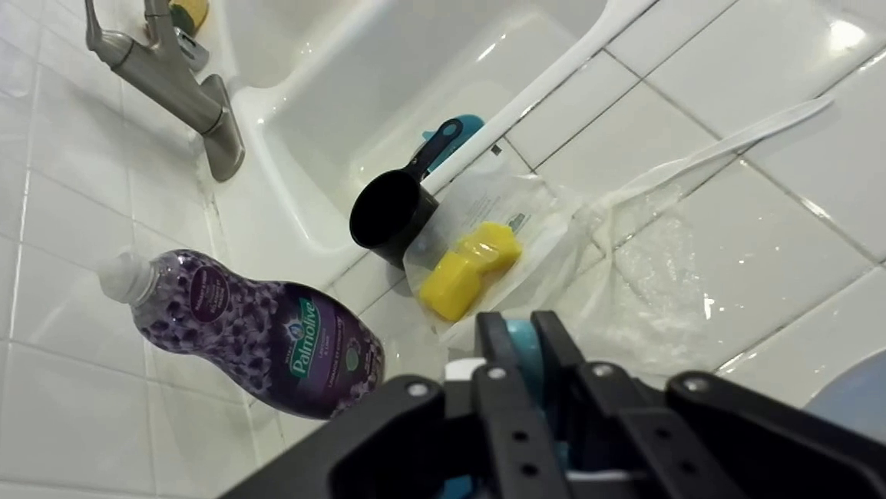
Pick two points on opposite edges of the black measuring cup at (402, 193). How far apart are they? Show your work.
Real span ≈ 12.9 cm
Edge pixels: (370, 250), (442, 124)
Span in the image = √((442 − 370)² + (250 − 124)²) = 145 px
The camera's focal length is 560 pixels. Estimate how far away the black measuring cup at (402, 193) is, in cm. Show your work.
Distance = focal length × real span ÷ span in the image = 560 × 12.9 ÷ 145 = 49.8 cm
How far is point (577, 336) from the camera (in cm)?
39.5
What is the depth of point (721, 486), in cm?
8.4
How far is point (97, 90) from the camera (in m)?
0.750
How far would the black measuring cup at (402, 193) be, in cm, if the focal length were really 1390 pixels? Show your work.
Distance = focal length × real span ÷ span in the image = 1390 × 12.9 ÷ 145 = 123.7 cm
